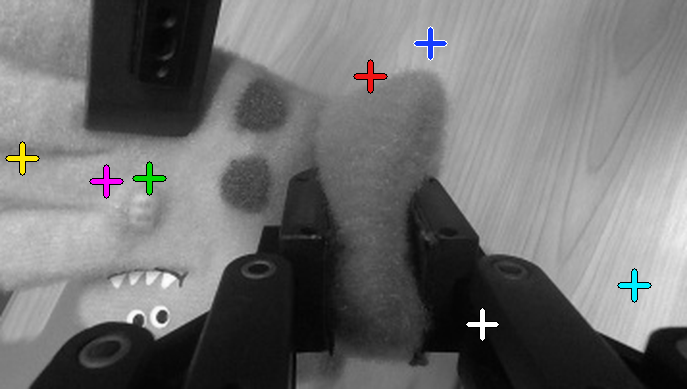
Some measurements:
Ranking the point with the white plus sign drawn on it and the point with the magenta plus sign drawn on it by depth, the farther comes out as the point with the magenta plus sign drawn on it.
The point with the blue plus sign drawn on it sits 279 millimeters from the camera.
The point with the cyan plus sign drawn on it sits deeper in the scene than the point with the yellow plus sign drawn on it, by 105 millimeters.
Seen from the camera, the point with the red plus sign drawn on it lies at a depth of 287 millimeters.
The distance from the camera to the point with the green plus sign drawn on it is 109 millimeters.
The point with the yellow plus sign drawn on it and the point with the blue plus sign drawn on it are 245 millimeters apart.
